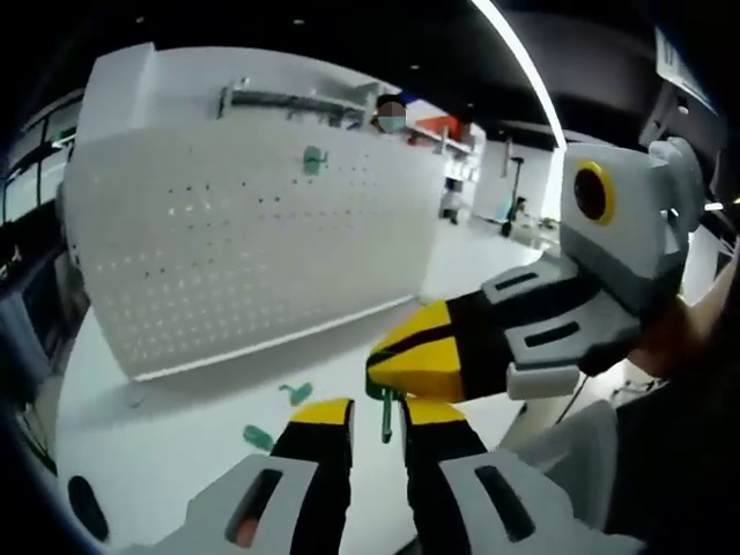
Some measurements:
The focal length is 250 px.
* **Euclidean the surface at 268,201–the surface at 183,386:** 32.3 cm
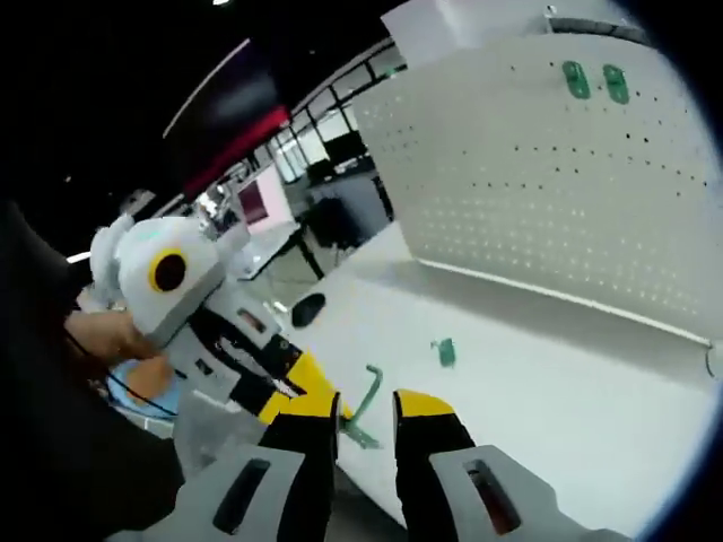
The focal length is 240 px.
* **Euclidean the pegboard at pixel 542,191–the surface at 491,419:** 28.6 cm
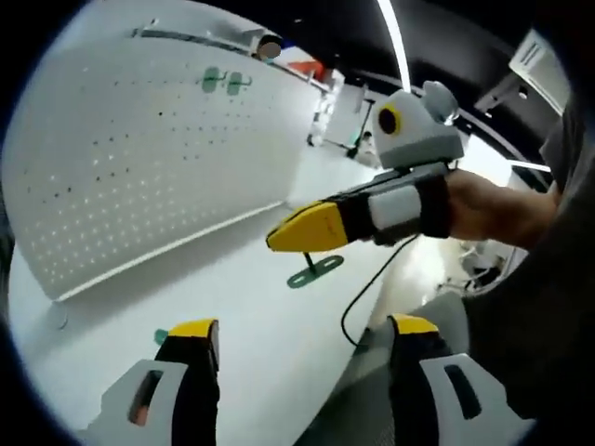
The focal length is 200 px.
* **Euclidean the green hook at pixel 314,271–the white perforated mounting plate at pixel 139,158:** 28.6 cm
